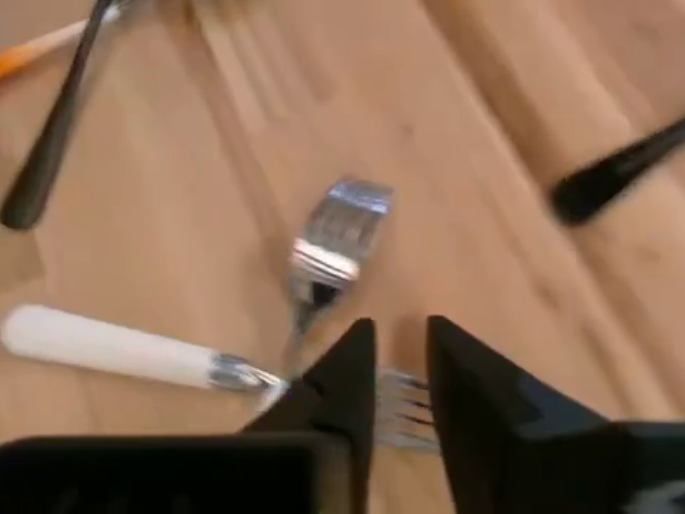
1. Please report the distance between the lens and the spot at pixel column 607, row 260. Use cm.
15.6cm
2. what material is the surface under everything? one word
Wood
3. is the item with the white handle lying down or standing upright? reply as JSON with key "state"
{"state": "lying down"}
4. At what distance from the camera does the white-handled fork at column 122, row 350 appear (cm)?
16.9cm
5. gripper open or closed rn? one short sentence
The gripper is open, with a gap between its jaws.
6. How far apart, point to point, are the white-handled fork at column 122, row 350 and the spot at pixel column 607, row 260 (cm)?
17.5cm
